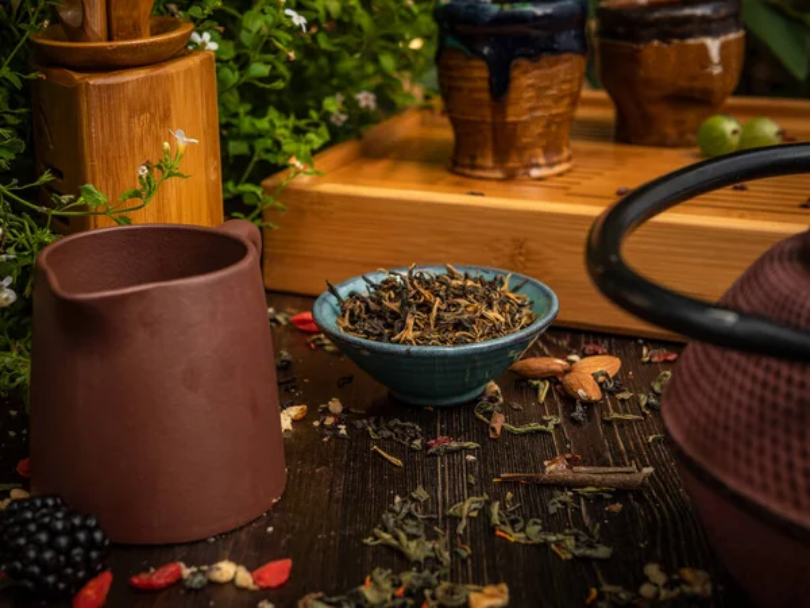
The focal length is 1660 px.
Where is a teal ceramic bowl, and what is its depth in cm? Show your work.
Position in the image: (436, 361)
Edge pixels: (342, 350), (552, 320)
Span in pixels = sqrt((552 - 342)^2 + (350 - 320)^2) = 212 px
Physical span: about 7.2 cm
Depth = focal length * physical span / span in pixels = 1660 * 7.2 / 212 = 56.4 cm
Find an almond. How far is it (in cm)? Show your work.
Position in the image: (540, 368)
Edge pixels: (509, 368), (570, 366)
Span in pixels = sqrt((570 - 509)^2 + (368 - 366)^2) = 61 px
Physical span: about 2.2 cm
Depth = focal length * physical span / span in pixels = 1660 * 2.2 / 61 = 59.9 cm
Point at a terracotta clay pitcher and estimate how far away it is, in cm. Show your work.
Position in the image: (155, 380)
Edge pixels: (139, 226), (172, 542)
Span in pixels = sqrt((172 - 139)^2 + (542 - 226)^2) = 318 px
Physical span: about 9.3 cm
Depth = focal length * physical span / span in pixels = 1660 * 9.3 / 318 = 48.5 cm
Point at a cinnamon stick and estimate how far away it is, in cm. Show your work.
Position in the image: (586, 477)
Edge pixels: (500, 477), (651, 473)
Span in pixels = sqrt((651 - 500)^2 + (477 - 473)^2) = 151 px
Physical span: about 4.8 cm
Depth = focal length * physical span / span in pixels = 1660 * 4.8 / 151 = 52.8 cm
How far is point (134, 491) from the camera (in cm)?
48.8
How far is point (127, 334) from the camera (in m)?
0.477
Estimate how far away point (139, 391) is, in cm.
48.1
